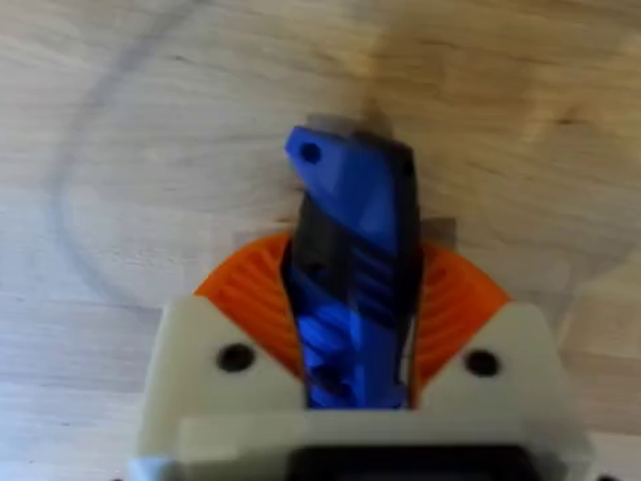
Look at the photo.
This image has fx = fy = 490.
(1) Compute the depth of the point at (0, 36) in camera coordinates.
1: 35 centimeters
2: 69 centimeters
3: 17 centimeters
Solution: 3
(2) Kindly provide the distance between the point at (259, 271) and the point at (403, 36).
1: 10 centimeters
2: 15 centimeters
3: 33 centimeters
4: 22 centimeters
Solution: 1
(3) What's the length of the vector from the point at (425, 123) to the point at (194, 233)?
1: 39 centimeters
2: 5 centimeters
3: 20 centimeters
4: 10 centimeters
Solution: 4
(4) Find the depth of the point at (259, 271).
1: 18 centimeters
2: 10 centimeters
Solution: 1
